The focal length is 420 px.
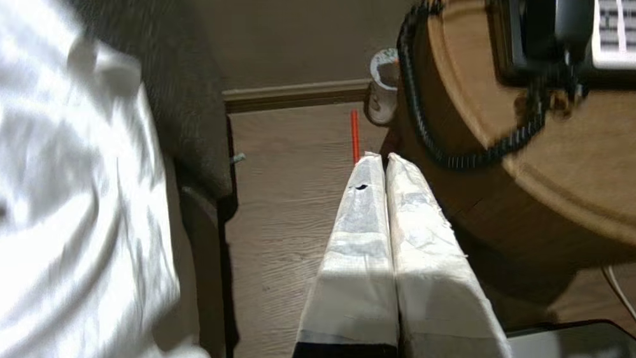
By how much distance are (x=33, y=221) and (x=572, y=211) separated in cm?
38.5

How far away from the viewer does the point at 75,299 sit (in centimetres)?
28.3

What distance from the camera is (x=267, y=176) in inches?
37.52

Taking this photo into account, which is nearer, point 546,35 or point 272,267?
point 546,35

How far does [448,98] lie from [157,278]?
28.4cm

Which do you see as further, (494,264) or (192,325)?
(494,264)

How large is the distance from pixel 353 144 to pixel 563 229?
66.7 cm

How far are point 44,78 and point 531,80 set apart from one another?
36.9 cm

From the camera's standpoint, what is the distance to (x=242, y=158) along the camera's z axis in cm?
96.5

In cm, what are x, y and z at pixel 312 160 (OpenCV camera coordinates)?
(-1.0, -4.3, 96.0)

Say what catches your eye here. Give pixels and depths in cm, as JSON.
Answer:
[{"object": "orange stick", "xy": [354, 135], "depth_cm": 97.9}, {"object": "cup", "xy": [384, 83], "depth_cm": 85.7}]

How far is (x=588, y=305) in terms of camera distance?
2.724 ft

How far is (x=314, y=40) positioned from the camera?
0.819 metres

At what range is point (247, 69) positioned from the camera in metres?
0.889

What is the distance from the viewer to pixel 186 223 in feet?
1.909

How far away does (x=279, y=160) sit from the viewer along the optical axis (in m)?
0.962

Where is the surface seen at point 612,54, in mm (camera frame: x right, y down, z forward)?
(234, -99, 308)

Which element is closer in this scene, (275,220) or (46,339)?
(46,339)
